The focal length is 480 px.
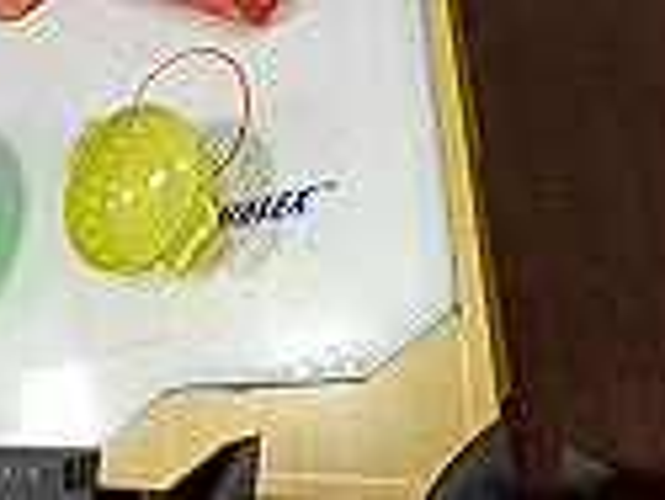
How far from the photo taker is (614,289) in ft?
2.883

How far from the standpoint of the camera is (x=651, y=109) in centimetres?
89.7

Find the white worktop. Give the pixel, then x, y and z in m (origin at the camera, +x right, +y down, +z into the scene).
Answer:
[332, 119], at (0.000, -0.088, 0.326)

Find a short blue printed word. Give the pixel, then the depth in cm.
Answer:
(279, 204), 33.2 cm

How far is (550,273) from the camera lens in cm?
93.1

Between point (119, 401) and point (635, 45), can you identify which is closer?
point (119, 401)

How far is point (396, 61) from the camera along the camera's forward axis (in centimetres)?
31.2

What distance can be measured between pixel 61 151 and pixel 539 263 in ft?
2.735

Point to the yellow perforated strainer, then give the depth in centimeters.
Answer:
[140, 188], 37.0 centimeters

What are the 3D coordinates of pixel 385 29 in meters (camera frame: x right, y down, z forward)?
(0.036, -0.148, 0.320)

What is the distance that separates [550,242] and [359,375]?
0.784 metres

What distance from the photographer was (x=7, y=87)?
508 mm

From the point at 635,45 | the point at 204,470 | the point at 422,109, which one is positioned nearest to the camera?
the point at 204,470

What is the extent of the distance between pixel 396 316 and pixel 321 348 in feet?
0.170

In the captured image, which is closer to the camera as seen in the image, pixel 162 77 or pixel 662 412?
pixel 162 77

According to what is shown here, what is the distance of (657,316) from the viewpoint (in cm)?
84.2

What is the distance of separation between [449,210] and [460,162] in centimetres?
2.8

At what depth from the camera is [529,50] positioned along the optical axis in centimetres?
101.9

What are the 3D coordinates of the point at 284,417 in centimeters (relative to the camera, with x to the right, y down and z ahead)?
(-2.8, 9.8, 28.2)

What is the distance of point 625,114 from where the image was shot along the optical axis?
0.917 metres
